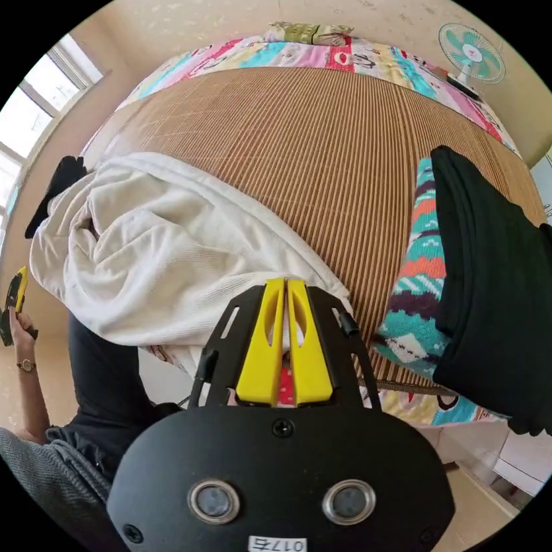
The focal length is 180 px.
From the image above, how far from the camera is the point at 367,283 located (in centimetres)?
26.1

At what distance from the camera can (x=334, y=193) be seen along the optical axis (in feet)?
0.970

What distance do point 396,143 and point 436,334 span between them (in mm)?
402

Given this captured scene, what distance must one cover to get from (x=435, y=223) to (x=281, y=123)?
38.1 cm

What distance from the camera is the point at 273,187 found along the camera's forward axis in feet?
1.021

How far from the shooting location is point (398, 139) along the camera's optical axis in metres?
0.302

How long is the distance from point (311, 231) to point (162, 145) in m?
0.498

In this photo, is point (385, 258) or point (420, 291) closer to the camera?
point (420, 291)

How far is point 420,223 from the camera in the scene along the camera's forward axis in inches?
8.42

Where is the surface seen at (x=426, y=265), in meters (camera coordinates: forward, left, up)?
(0.183, -0.184, 0.015)

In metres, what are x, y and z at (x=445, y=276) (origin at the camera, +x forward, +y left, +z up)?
(0.153, -0.188, 0.002)

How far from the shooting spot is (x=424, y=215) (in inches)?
8.34

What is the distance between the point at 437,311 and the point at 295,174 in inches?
12.06

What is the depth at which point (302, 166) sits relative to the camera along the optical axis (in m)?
0.315

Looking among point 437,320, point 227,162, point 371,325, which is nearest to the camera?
point 437,320

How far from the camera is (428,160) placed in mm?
239

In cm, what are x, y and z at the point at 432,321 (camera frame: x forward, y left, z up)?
(15.4, -17.0, -4.8)

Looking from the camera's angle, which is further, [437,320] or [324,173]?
[324,173]

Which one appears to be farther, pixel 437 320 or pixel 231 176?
pixel 231 176

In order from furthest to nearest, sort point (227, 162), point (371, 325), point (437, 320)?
1. point (227, 162)
2. point (371, 325)
3. point (437, 320)

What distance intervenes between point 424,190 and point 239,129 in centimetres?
41.0

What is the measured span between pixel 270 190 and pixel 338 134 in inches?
8.23

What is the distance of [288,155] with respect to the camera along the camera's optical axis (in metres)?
0.325
